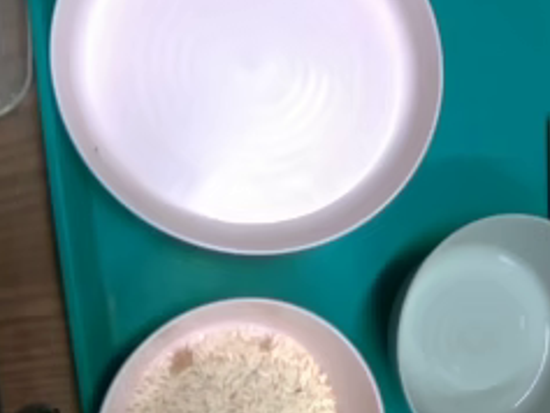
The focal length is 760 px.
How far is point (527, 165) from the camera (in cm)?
41.4
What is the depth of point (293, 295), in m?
0.366
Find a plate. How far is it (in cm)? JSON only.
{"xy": [247, 59], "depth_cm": 37.1}
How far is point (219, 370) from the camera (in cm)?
34.5
